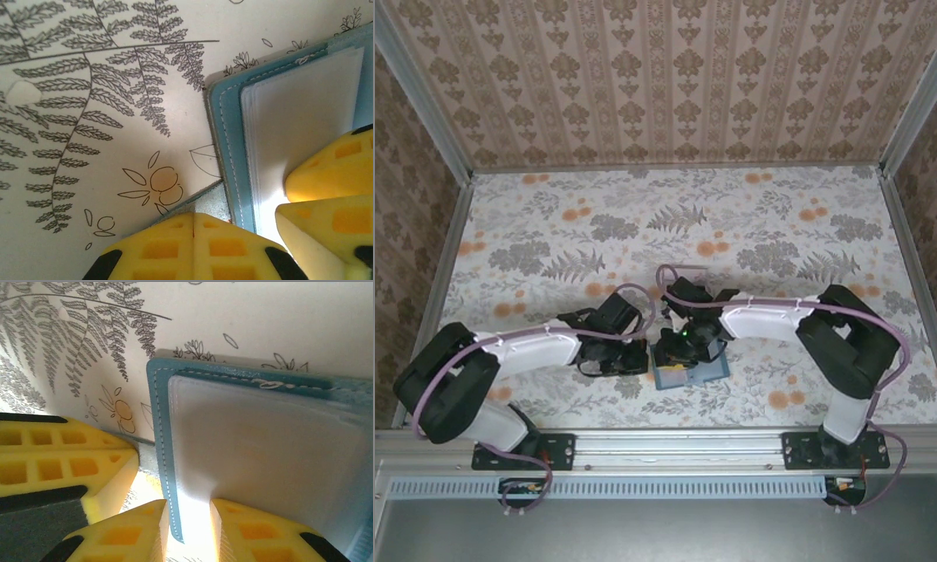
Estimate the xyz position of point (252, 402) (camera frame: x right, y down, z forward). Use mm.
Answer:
(18, -6, 65)

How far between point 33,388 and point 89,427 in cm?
6.9

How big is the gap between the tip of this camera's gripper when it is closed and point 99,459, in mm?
43

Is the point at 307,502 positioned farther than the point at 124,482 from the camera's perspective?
No

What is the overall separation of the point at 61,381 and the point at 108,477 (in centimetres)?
6.9

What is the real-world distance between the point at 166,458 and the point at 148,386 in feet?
0.101

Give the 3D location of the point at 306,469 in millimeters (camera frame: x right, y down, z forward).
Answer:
(34, 14, 65)

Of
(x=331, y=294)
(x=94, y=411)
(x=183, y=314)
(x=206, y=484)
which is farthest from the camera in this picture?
(x=94, y=411)

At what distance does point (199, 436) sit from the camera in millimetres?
81

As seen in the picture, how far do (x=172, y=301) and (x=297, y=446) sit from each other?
0.056 m

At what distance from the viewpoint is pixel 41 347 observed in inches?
4.72

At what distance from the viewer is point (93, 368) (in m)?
0.105

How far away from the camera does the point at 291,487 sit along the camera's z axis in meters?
0.071

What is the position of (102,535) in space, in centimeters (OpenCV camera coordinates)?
(-2.4, 3.2, 6.4)

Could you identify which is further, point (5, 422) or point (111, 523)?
point (5, 422)

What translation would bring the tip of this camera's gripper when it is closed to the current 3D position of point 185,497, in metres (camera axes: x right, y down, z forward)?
(-0.002, -0.001, 0.009)

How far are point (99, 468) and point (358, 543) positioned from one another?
0.301 feet

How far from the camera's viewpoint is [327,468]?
2.45 inches

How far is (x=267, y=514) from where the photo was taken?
7.4 cm

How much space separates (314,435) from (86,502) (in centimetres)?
7.6

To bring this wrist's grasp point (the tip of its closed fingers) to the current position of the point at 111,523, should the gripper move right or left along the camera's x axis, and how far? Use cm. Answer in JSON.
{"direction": "left", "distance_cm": 2.5}

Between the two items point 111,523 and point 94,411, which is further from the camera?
point 94,411

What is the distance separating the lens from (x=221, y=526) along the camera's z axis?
2.82 inches

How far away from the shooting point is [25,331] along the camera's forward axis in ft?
0.398

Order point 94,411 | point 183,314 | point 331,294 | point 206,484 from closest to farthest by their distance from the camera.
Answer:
point 331,294 < point 183,314 < point 206,484 < point 94,411

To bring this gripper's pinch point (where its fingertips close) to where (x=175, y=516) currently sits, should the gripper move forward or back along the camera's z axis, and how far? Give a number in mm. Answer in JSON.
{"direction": "forward", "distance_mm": 22}

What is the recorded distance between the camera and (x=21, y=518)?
0.219 feet
